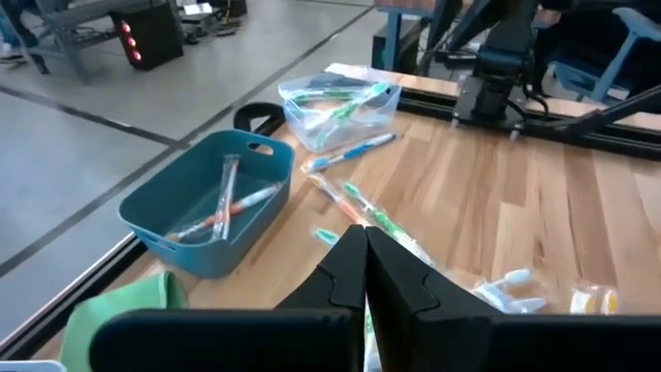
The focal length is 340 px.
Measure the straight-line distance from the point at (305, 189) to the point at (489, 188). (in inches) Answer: It's about 11.1in.
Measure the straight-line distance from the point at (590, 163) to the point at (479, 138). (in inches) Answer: It's about 7.0in.
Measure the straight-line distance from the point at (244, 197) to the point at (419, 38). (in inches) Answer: It's about 90.4in.
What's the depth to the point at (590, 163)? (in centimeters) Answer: Depth: 54.9cm.
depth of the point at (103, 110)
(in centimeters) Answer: I'd say 254.6cm.
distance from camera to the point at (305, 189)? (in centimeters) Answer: It's about 51.5cm away.
